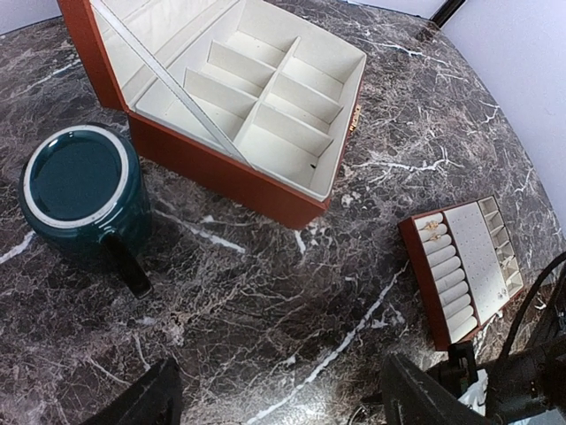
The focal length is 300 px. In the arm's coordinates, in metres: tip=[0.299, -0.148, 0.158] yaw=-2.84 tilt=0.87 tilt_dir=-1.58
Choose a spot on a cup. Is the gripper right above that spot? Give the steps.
Cup: at (75, 177)
Spot straight below the gripper: (217, 351)
Error right in the image ~ -0.105 m
Error up in the image ~ 0.094 m
Image right, in the arm's axes = (cos(yaw), sin(yaw)) = (cos(-2.84), sin(-2.84)) = (-0.955, -0.297)
Image up, in the arm's axes = (-sin(yaw), cos(yaw)) = (0.297, -0.955)
Move = error right * image right + error up * image up = -0.105 * (-0.955, -0.297) + 0.094 * (0.297, -0.955) = (0.128, -0.059) m
Target = tip + move = (0.299, -0.148) + (0.128, -0.059) = (0.427, -0.207) m
Distance to move = sqrt(0.128**2 + (-0.059)**2) = 0.141 m
Lined up (within 0.02 m)? 0.141 >= 0.02, so no
